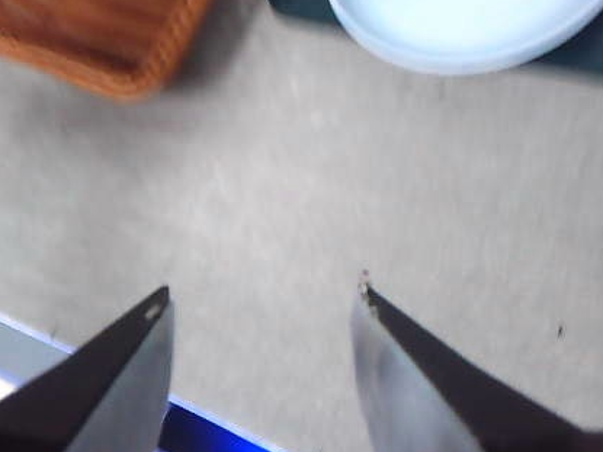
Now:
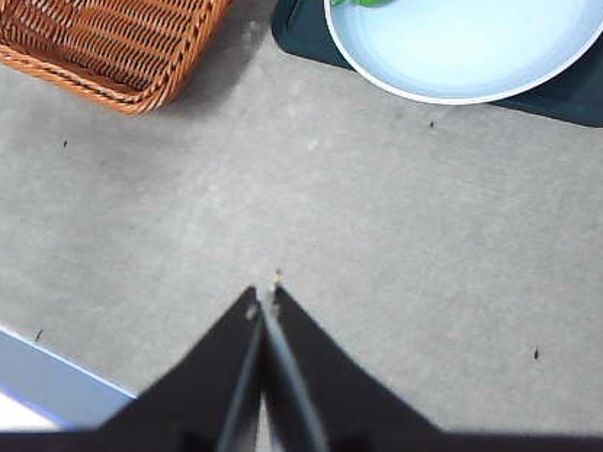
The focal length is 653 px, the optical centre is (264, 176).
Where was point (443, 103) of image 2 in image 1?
[453, 73]
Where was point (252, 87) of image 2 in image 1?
[250, 62]
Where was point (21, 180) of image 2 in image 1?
[23, 173]
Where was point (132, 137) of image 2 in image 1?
[132, 122]
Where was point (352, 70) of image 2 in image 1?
[354, 39]
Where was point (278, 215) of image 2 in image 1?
[286, 197]
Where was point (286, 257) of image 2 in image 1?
[298, 242]
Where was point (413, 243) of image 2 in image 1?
[427, 220]
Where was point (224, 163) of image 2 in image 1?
[227, 145]
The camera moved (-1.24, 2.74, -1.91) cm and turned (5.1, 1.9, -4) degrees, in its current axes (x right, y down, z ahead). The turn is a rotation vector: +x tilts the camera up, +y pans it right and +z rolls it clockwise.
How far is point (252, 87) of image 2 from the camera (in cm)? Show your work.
Match in image 1: (250, 62)
Lens distortion: small
Corrected for the turn = (250, 62) rotated by (-5.1, -1.9, 4) degrees = (234, 120)
Shift in y = 120 - 87 = 33 px
Pixels from centre = 120 - 176 = -56 px
Depth = (focal length * move down - pixels from centre * move ahead) / shift = (653 * 2.74 - (-56) * (-1.91)) / 33 = (1789.22 - 106.96) / 33 = 1682.26 / 33 = 51.0 cm
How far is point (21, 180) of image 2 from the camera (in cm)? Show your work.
Match in image 1: (23, 173)
Lens distortion: small
Corrected for the turn = (23, 173) rotated by (-5.1, -1.9, 4) degrees = (-4, 214)
Shift in y = 214 - 180 = 34 px
Pixels from centre = 214 - 176 = 38 px
Depth = (focal length * move down - pixels from centre * move ahead) / shift = (653 * 2.74 - 38 * (-1.91)) / 34 = (1789.22 - (-72.58)) / 34 = 1861.8 / 34 = 54.8 cm
